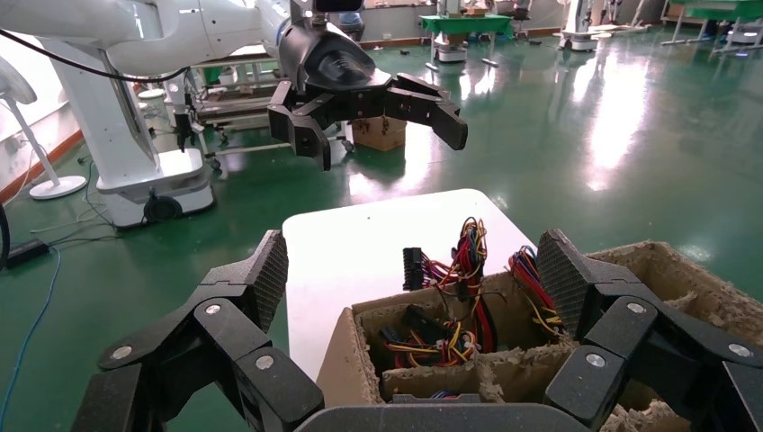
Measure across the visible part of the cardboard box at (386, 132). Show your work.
Actual span: about 45.5 cm
Opposite edges: (352, 131), (405, 134)
Span in the image = sqrt((405 - 352)^2 + (134 - 131)^2) = 53 px
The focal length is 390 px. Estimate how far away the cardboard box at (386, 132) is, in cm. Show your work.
Depth = focal length * actual span / span in the image = 390 * 45.5 / 53 = 334.8 cm
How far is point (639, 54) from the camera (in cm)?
565.3
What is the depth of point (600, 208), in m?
2.401
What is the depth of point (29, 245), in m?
2.167
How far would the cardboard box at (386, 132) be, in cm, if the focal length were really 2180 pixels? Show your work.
Depth = focal length * actual span / span in the image = 2180 * 45.5 / 53 = 1871.5 cm
